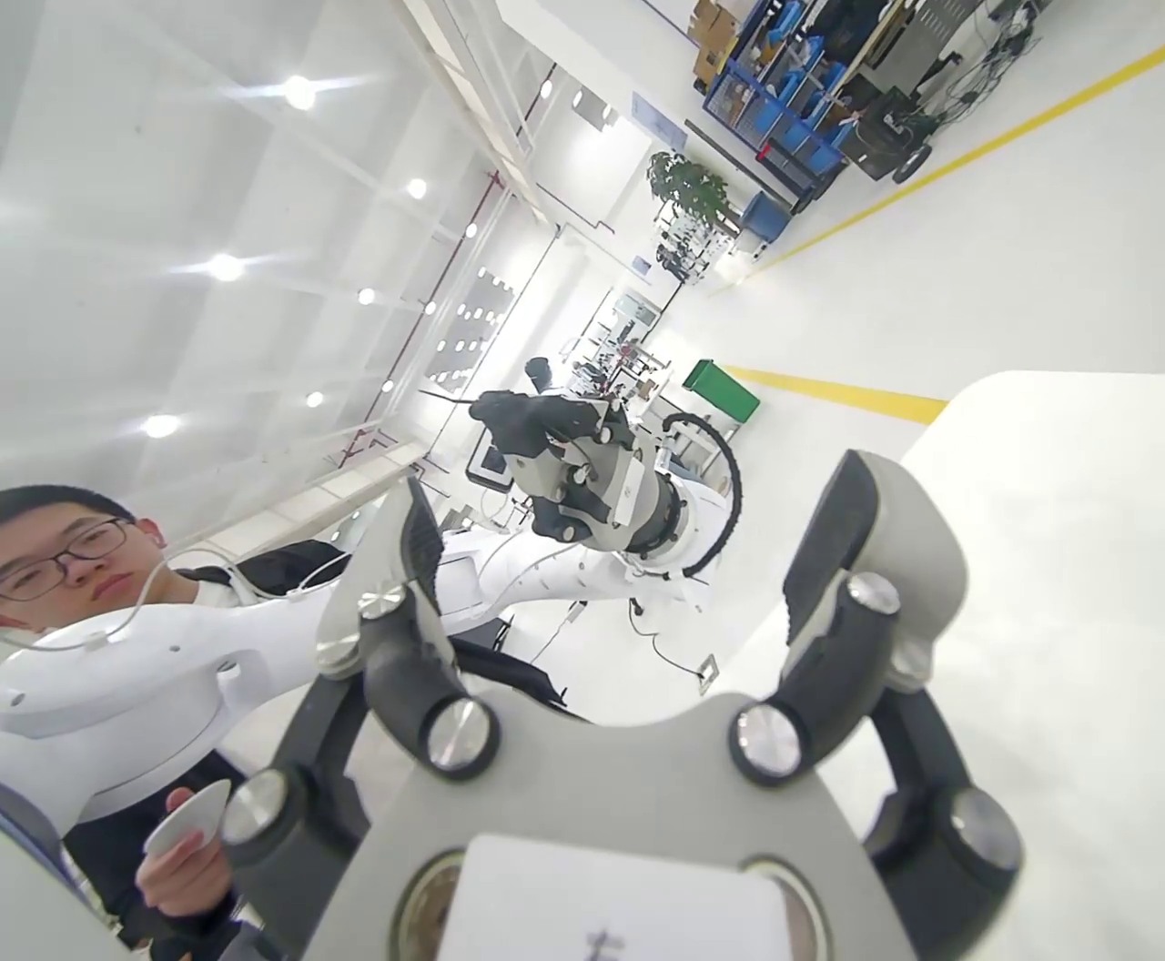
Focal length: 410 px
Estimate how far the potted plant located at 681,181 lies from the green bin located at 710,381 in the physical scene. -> about 4.58m
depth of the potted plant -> about 5.79m
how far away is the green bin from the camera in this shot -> about 2.72m
